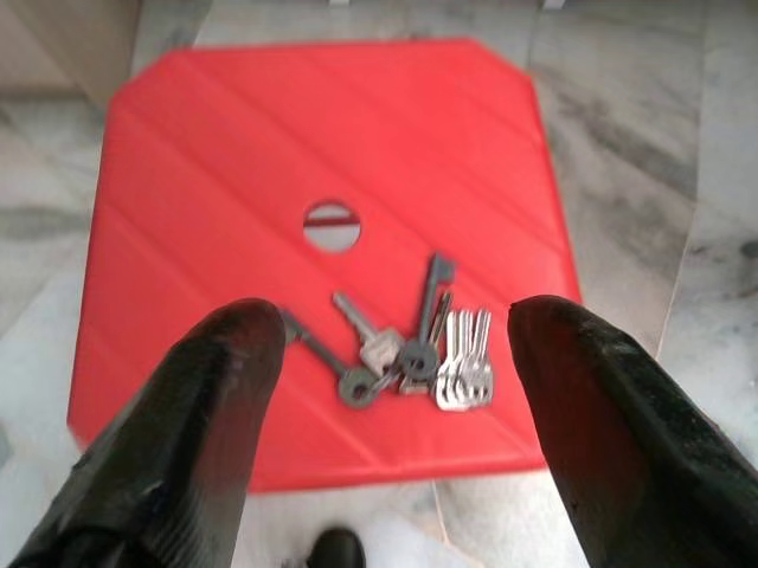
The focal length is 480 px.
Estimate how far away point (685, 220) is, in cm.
77.4
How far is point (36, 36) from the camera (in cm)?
63.0
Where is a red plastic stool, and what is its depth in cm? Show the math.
Location: (238, 155)
Edges: (86, 274), (573, 260)
Apparent size = √((573 - 86)² + (274 - 260)²) = 487 px
Real size ≈ 26.4 cm
Depth = focal length · real size / apparent size = 480 · 26.4 / 487 = 26.0 cm
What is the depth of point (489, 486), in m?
0.630
